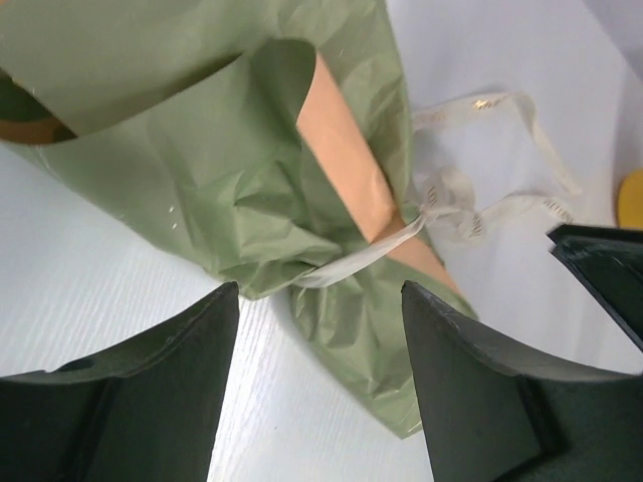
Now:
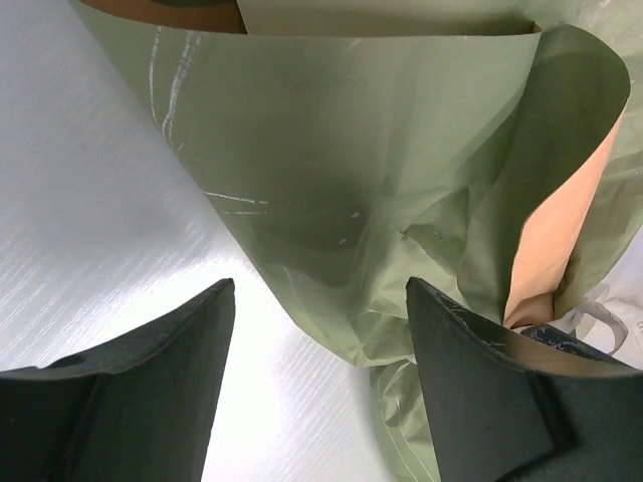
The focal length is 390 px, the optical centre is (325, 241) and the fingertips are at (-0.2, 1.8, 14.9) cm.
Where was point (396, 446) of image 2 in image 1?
[325, 356]
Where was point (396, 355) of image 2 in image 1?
[278, 285]
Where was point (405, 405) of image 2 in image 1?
[315, 323]
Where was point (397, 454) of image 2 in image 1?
[330, 363]
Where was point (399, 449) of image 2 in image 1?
[326, 357]
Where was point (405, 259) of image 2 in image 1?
[248, 222]
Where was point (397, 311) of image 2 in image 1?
[268, 257]
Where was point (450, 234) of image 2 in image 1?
[277, 194]
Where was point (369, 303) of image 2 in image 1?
[238, 258]
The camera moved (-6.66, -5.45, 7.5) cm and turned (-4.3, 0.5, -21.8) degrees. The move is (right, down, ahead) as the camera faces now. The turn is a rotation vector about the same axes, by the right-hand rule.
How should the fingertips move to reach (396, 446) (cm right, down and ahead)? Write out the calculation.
In image 1: (325, 356)
Lens distortion: small
With the camera's turn undone = (325, 356) rotated by (4.3, -0.5, 21.8) degrees = (285, 317)
Shift in y = 317 - 446 = -129 px
Pixels from centre = 317 - 241 = 76 px
Depth = (focal length · move down - pixels from centre · move ahead) / shift = (390 · (-5.45) - 76 · 7.5) / (-129) = (-2125.5 - 570) / (-129) = -2695.5 / (-129) = 20.9 cm
Right of the camera = (x - centre x) · depth / focal length = (396 - 325) · 20.9 / 390 = 3.8 cm
Down from the camera = (y - centre y) · depth / focal length = (446 - 241) · 20.9 / 390 = 11.0 cm
Offset = (right, down, depth) - fingertips = (3.8, 11.0, 20.9) - (-0.2, 1.8, 14.9) = (4.0, 9.2, 6.0) cm
Between the fingers? no
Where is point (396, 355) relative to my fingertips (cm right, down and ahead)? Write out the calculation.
In image 1: (278, 285)
Lens distortion: small
With the camera's turn undone = (278, 285) rotated by (4.3, -0.5, 21.8) degrees = (267, 235)
Shift in x = 267 - 396 = -129 px
Pixels from centre = 267 - 325 = -58 px
Depth = (focal length · move right - pixels from centre · move ahead) / shift = (390 · (-6.66) - (-58) · 7.5) / (-129) = (-2597.4 - (-435)) / (-129) = -2162.4 / (-129) = 16.8 cm
Right of the camera = (x - centre x) · depth / focal length = (396 - 325) · 16.8 / 390 = 3.1 cm
Down from the camera = (y - centre y) · depth / focal length = (355 - 241) · 16.8 / 390 = 4.9 cm
Offset = (right, down, depth) - fingertips = (3.1, 4.9, 16.8) - (-0.2, 1.8, 14.9) = (3.3, 3.1, 1.9) cm
Between the fingers? no
